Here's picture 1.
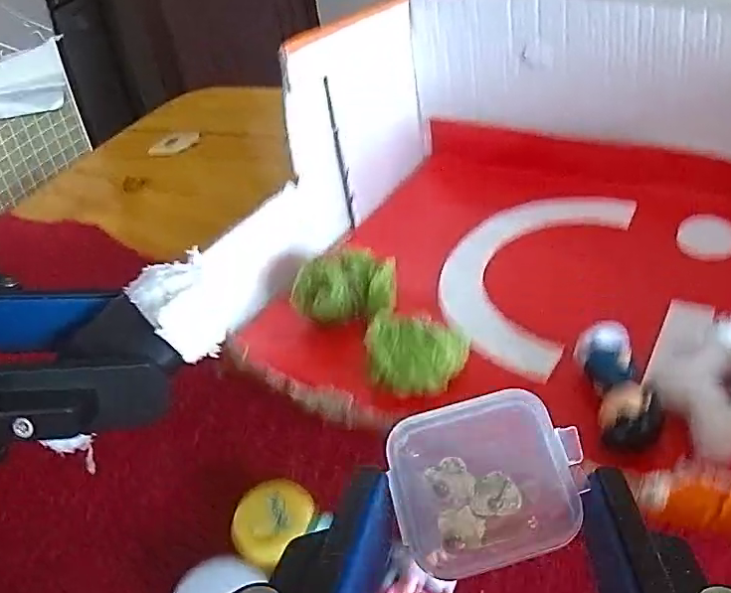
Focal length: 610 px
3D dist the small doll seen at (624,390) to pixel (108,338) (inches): 6
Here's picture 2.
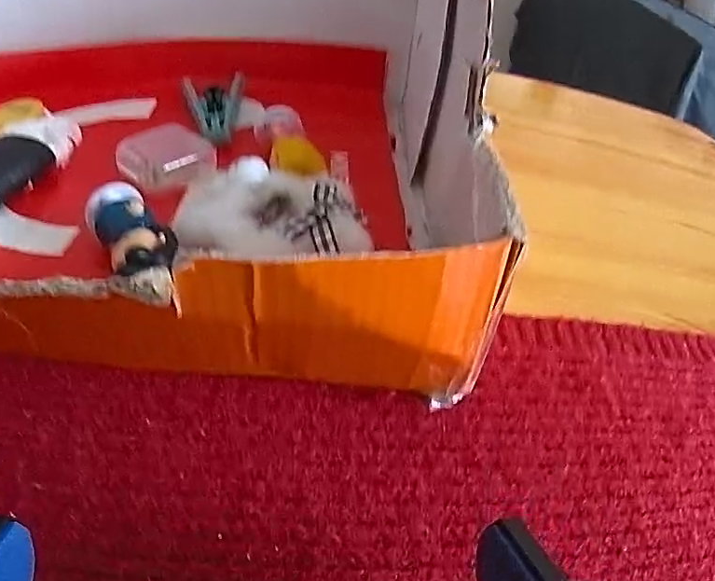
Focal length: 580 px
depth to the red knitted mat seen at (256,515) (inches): 5
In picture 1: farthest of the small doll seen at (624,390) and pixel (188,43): pixel (188,43)
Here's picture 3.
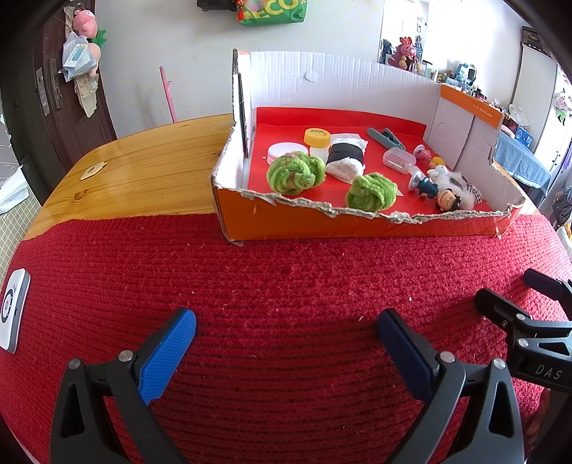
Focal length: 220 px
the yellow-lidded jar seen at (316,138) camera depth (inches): 8
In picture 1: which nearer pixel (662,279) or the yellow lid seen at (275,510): yellow lid seen at (275,510)
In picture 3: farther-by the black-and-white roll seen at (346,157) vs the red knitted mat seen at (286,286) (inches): 2
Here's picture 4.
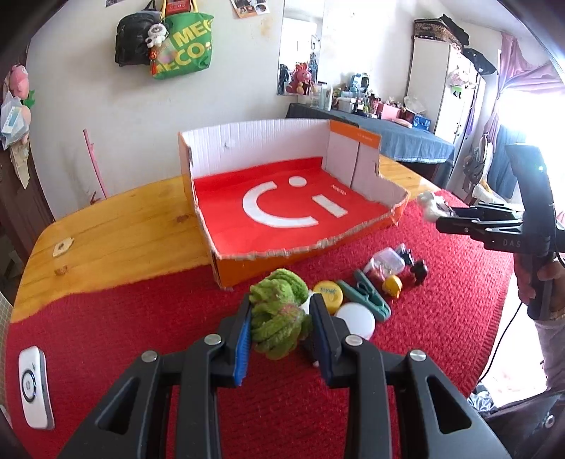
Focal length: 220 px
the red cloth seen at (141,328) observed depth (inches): 6
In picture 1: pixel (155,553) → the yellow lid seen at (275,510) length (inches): 2
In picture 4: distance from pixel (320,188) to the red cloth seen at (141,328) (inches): 13
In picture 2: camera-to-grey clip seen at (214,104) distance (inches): 10
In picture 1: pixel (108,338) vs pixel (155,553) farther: pixel (155,553)
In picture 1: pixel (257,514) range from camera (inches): 8
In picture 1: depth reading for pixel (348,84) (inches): 12
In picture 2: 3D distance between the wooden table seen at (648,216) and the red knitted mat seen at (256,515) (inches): 10
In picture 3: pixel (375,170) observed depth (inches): 8
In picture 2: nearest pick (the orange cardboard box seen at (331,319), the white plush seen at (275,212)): orange cardboard box
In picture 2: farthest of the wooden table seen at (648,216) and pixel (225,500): wooden table seen at (648,216)
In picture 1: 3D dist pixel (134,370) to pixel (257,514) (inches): 3
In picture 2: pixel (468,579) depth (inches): 5
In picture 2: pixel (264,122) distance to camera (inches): 9
